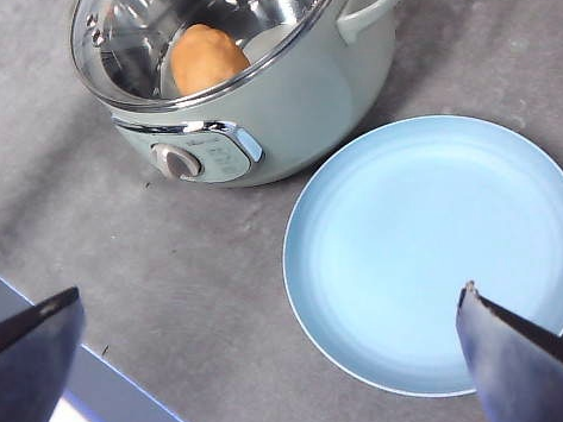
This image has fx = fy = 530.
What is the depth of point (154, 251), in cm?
49.3
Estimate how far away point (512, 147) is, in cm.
37.8
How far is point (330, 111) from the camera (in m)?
0.40
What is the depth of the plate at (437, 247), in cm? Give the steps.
Physical size ≈ 20.1 cm
Opposite edges: (307, 334), (560, 169)
Size in the image = √((560 − 307)² + (334 − 169)²) = 302 px
Distance = focal length × physical size ÷ size in the image = 530 × 20.1 ÷ 302 = 35.3 cm
